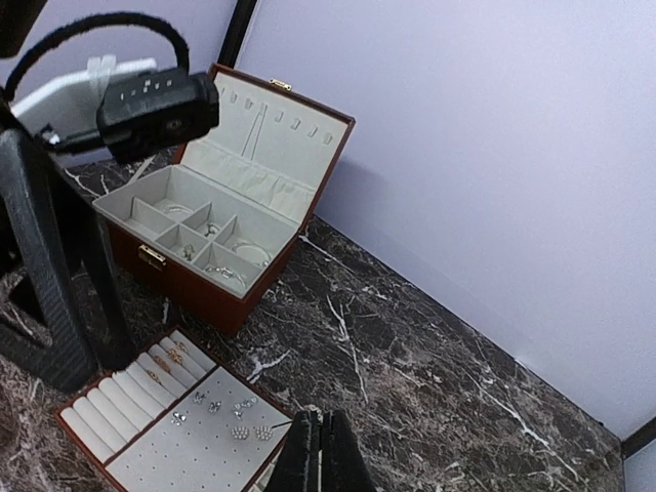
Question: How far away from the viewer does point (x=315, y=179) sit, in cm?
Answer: approximately 48.4cm

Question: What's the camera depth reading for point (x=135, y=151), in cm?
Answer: approximately 14.2cm

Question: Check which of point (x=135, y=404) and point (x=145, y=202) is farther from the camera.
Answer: point (x=145, y=202)

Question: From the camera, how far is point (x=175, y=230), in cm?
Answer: approximately 43.1cm

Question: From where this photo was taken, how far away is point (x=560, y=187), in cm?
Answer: approximately 45.7cm

